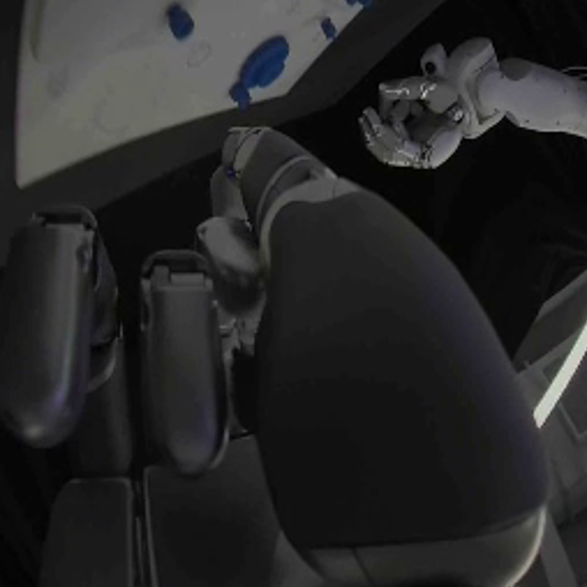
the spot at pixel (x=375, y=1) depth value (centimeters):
32.3
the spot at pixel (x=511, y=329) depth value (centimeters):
115.2
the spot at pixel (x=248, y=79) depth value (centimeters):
27.8
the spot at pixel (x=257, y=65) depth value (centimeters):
26.7
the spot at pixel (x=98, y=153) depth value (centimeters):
21.7
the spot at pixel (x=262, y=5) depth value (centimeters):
19.0
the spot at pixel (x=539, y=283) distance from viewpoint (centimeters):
112.9
